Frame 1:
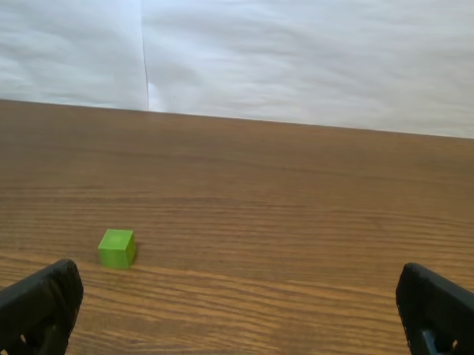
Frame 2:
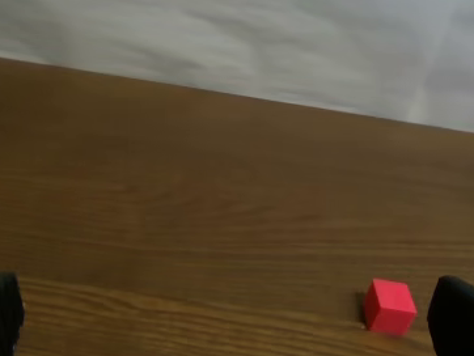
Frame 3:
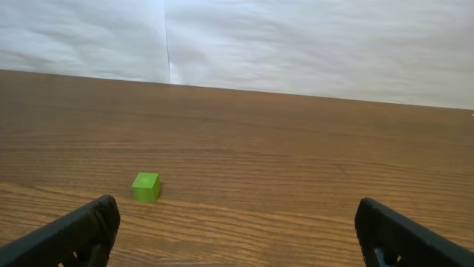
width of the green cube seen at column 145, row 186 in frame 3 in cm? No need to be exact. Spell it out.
three centimetres

